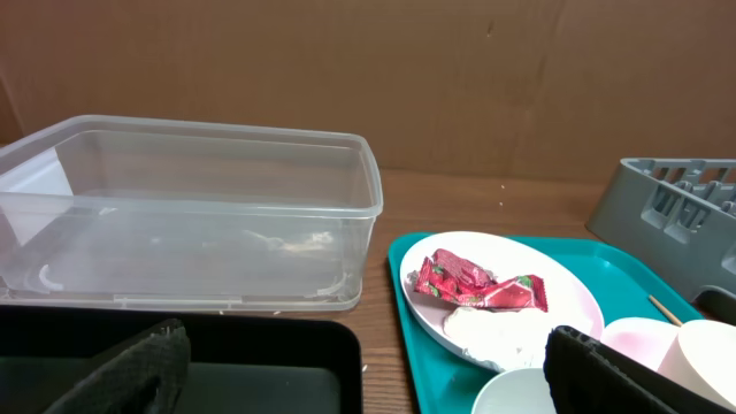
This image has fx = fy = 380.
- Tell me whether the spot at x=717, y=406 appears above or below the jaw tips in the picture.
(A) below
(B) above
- (A)
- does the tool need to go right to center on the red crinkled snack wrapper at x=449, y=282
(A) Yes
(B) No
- (A)
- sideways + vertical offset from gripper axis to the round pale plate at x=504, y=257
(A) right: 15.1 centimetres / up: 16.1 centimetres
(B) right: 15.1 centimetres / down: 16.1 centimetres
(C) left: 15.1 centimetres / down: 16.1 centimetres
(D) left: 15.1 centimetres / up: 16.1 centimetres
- (B)
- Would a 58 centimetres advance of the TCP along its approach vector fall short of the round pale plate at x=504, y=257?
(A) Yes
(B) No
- (B)
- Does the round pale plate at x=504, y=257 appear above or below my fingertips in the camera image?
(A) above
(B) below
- (A)
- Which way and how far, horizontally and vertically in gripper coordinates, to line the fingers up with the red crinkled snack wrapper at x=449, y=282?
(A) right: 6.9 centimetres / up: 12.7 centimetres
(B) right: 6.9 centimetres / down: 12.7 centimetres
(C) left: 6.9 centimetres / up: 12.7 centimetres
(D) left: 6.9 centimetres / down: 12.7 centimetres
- (B)
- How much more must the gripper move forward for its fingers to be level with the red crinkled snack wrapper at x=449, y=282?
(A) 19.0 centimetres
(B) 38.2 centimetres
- (A)
